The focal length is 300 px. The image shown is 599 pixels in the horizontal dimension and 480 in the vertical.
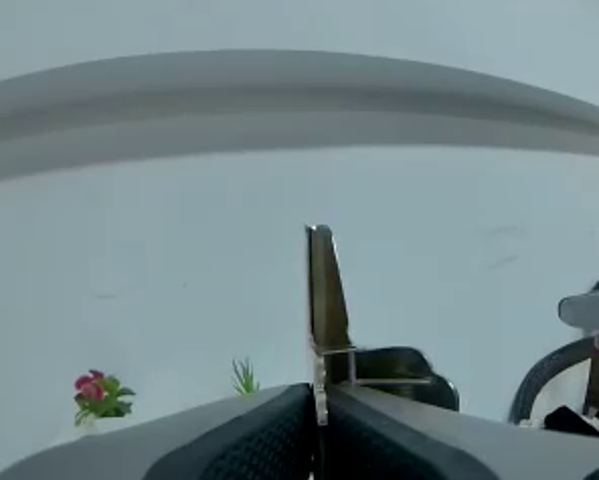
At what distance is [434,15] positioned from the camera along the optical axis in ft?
2.201

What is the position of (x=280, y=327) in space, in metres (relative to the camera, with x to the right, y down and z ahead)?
(-0.047, 0.209, 0.716)

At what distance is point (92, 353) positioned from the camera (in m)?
0.607

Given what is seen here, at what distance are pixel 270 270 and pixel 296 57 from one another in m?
0.485

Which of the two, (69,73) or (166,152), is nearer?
(69,73)

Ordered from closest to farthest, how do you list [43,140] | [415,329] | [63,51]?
[63,51], [43,140], [415,329]

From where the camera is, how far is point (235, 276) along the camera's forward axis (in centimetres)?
69.7

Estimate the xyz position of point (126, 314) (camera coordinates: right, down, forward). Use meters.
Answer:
(-0.391, 0.169, 0.632)

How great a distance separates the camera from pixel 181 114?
0.683 m

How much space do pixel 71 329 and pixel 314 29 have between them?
0.863 meters

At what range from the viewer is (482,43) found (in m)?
0.708

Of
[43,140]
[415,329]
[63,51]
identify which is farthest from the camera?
[415,329]

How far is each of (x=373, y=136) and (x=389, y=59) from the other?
0.215 metres

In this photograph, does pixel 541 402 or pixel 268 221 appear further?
pixel 541 402

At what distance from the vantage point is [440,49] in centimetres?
66.4

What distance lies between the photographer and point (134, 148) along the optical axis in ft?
2.146

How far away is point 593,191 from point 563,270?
48.7 centimetres

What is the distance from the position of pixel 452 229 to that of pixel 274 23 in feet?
2.370

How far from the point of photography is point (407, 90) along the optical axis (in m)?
0.803

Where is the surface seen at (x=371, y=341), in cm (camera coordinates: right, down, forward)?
(18.8, 26.8, 77.0)

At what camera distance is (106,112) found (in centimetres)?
63.8

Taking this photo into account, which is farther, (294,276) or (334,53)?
(294,276)

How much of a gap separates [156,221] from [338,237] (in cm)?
43.7
